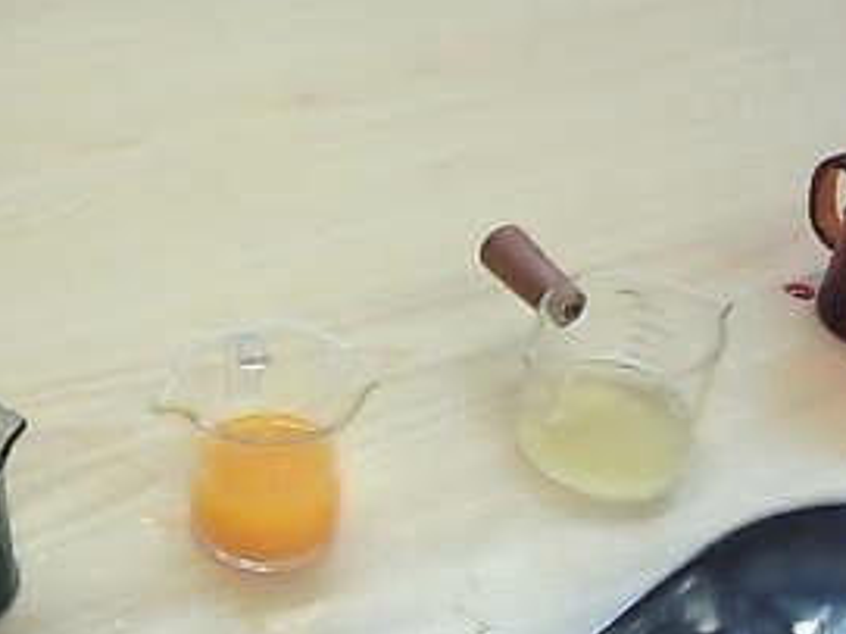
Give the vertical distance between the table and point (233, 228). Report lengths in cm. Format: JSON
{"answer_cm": 0.0}

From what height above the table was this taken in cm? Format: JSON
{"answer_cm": 33.9}

